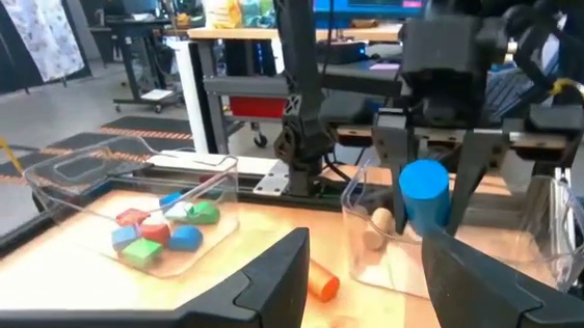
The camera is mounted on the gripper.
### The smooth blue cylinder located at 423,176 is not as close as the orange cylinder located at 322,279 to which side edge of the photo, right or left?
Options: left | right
left

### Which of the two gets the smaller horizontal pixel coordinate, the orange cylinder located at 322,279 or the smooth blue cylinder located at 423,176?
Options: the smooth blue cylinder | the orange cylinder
the orange cylinder

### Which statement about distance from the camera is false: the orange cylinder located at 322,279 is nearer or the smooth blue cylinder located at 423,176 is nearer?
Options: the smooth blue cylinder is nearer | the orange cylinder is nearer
the orange cylinder is nearer

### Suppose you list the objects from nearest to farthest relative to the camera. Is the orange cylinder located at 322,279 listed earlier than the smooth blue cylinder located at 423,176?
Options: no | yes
no

